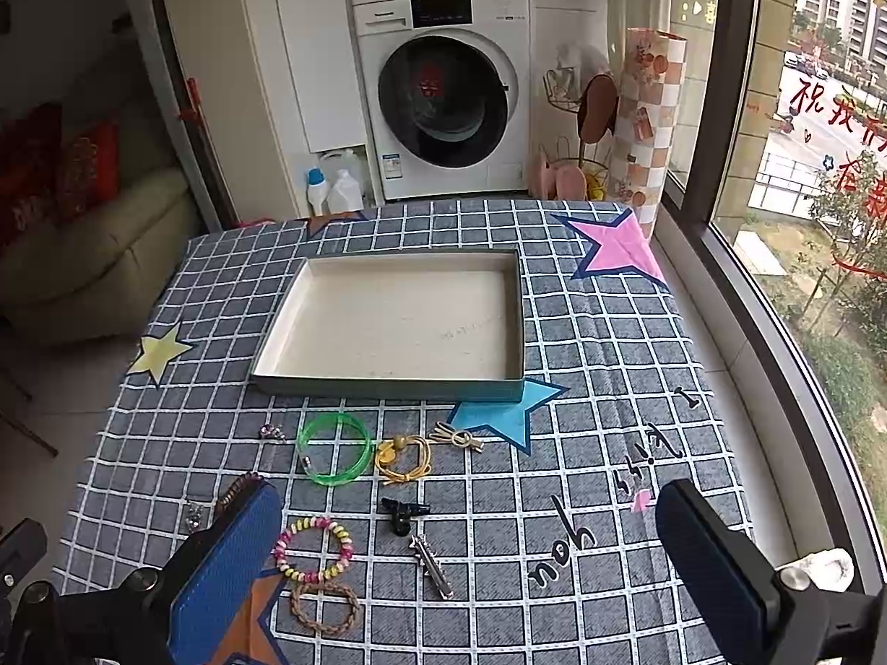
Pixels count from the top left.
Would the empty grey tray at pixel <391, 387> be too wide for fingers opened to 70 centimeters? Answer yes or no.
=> No.
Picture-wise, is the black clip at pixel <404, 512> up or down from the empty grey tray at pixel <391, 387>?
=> Down.
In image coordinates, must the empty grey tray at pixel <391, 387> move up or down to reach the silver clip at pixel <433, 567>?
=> Down.
